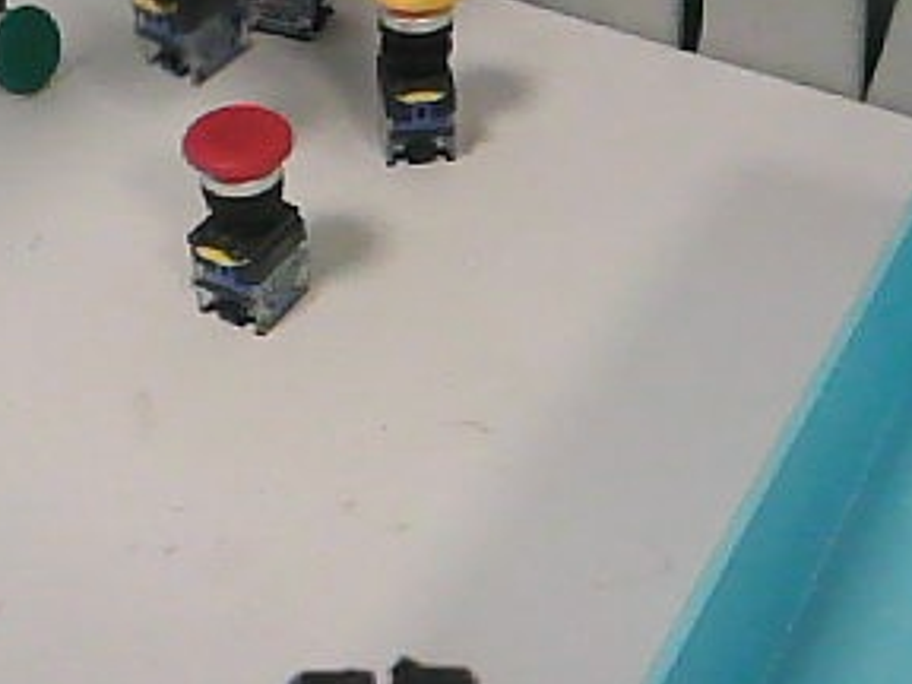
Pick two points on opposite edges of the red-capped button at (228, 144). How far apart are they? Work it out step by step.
Real span ~ 3.7 cm
Edge pixels: (185, 144), (292, 144)
Apparent span = 292 - 185 = 107 px
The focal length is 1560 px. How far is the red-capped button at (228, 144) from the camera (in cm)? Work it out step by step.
Distance = focal length * real span / apparent span = 1560 * 3.7 / 107 = 53.9 cm
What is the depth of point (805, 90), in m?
0.68
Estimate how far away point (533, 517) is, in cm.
51.8
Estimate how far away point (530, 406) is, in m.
0.55
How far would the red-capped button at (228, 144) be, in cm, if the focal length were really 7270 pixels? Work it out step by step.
Distance = focal length * real span / apparent span = 7270 * 3.7 / 107 = 251.4 cm
